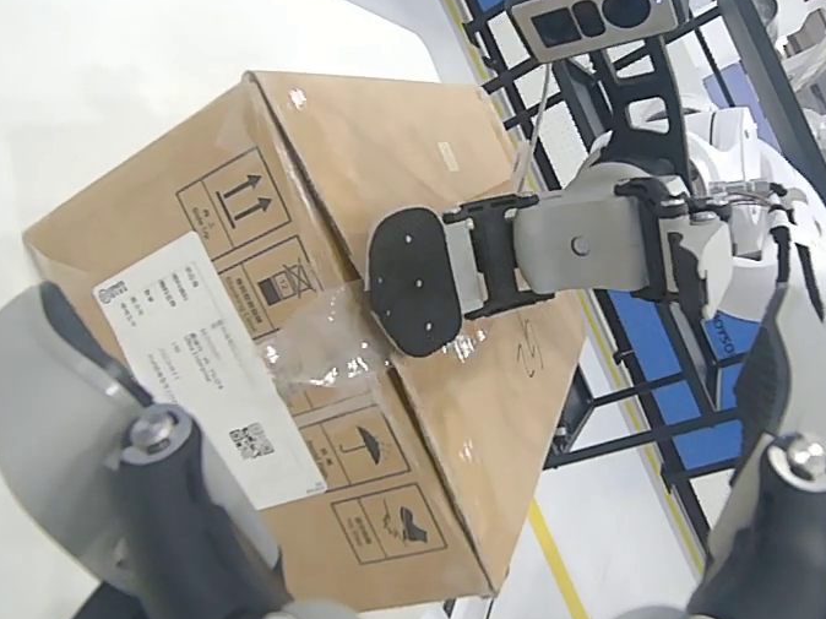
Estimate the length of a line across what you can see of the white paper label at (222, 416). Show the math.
True size ≈ 12.8 cm
Opposite edges: (141, 260), (269, 506)
Apparent size = sqrt((269 - 141)^2 + (506 - 260)^2) = 277 px
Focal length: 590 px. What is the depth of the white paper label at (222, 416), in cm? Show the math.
Distance from the camera = focal length * true size / apparent size = 590 * 12.8 / 277 = 27.3 cm
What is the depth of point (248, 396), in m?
0.262
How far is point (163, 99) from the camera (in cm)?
39.3
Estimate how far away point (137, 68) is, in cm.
38.2
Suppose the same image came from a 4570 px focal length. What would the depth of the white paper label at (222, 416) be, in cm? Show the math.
Distance from the camera = focal length * true size / apparent size = 4570 * 12.8 / 277 = 211.2 cm
